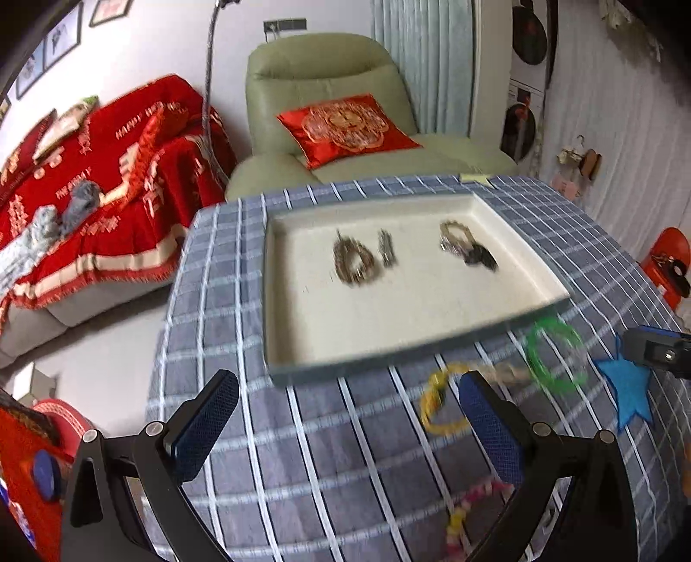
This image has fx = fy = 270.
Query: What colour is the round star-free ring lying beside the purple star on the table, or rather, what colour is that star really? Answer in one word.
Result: Blue
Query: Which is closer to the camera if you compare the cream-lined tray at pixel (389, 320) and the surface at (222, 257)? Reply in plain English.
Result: That would be the cream-lined tray at pixel (389, 320).
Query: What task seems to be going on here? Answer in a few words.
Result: Sorting small accessories into a tray
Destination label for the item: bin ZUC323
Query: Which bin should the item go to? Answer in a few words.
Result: Bin ZUC323
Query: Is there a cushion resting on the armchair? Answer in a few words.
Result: Yes, there is.
